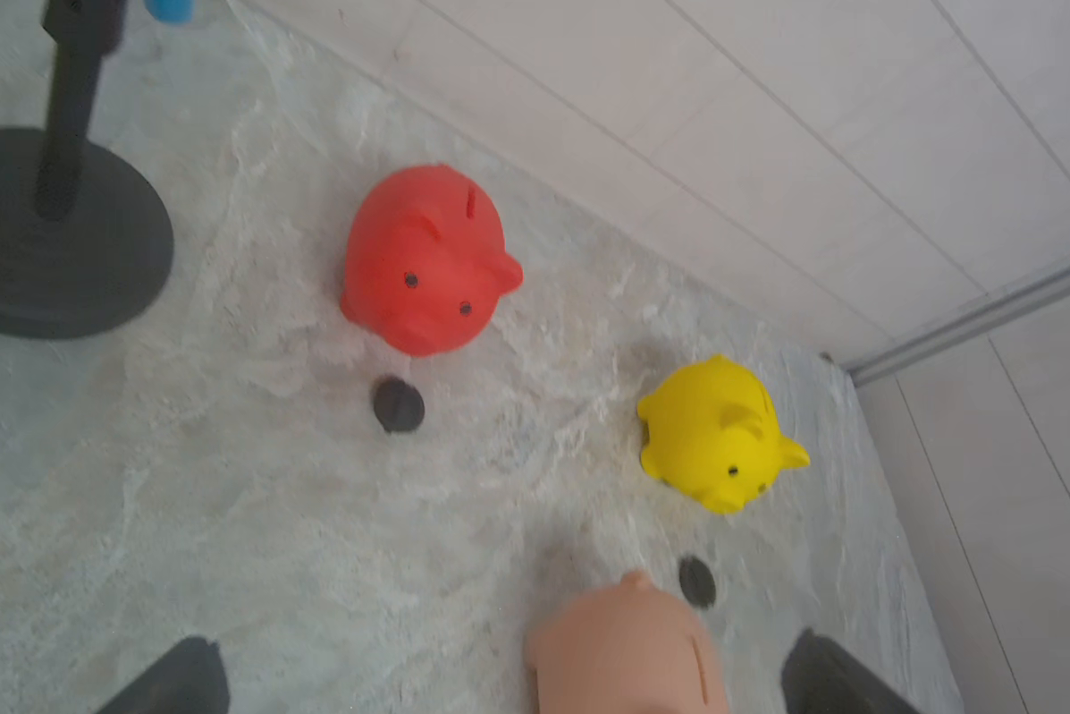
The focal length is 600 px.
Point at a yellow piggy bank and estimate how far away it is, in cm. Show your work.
Location: (716, 450)
Opposite edges: (654, 476), (770, 399)
Apparent size = √((770 - 654)² + (476 - 399)²) = 139 px
Actual size ≈ 10.8 cm
Distance = focal length × actual size / apparent size = 600 × 10.8 / 139 = 46.6 cm
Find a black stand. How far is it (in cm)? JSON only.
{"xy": [43, 218], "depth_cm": 28.9}
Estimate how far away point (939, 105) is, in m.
0.570
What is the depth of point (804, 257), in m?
0.729
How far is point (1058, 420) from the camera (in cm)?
71.4
